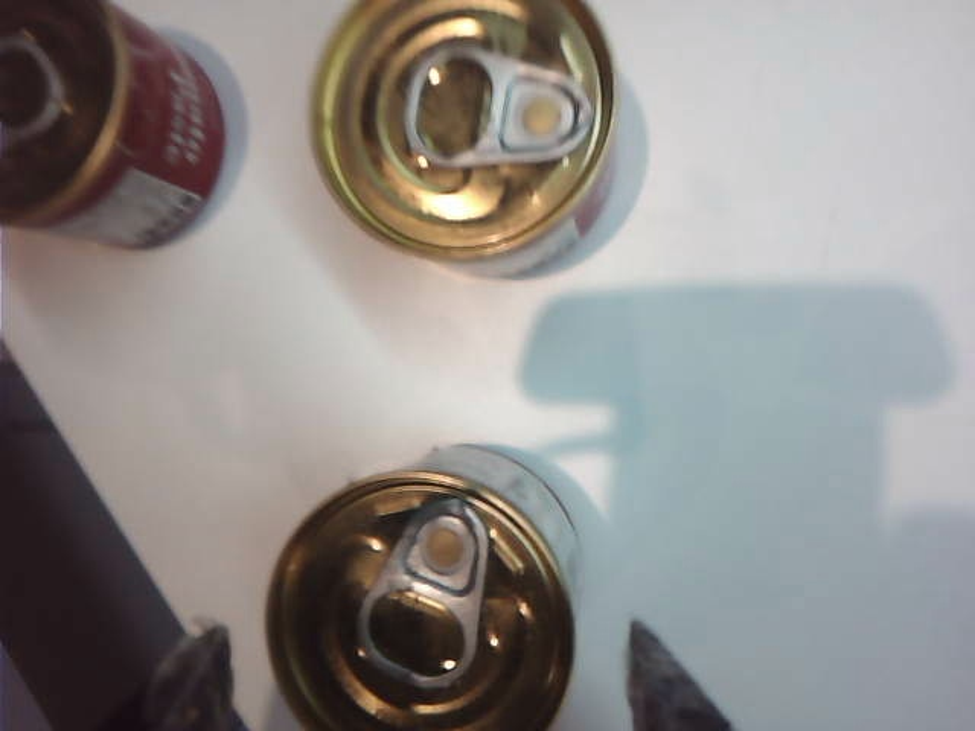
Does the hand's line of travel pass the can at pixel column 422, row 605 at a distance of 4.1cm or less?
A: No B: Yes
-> B
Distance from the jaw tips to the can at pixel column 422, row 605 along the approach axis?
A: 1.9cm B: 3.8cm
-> A
